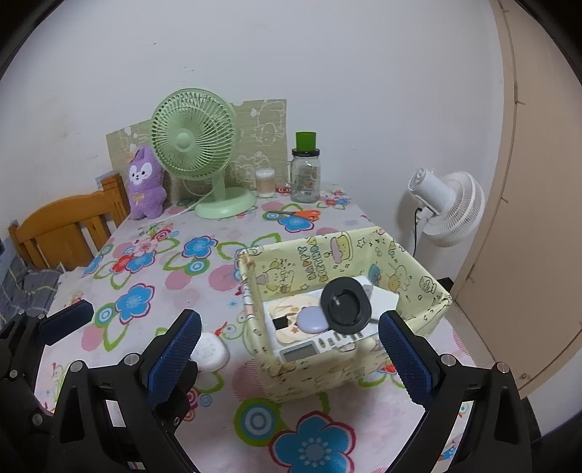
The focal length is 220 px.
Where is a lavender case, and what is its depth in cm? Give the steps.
Location: (311, 320)
Opposite edges: (295, 324), (325, 316)
Span in pixels = sqrt((325 - 295)^2 + (324 - 316)^2) = 31 px
Actual span: about 3.6 cm
Distance = focal length * actual span / span in pixels = 220 * 3.6 / 31 = 25.5 cm
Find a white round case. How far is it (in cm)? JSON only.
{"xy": [211, 354], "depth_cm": 22.7}
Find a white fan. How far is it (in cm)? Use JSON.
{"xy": [447, 207], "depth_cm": 59.5}
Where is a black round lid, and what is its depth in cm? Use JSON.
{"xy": [345, 303], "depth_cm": 25.0}
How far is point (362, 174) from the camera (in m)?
0.713
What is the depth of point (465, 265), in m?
1.024
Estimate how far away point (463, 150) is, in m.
0.681
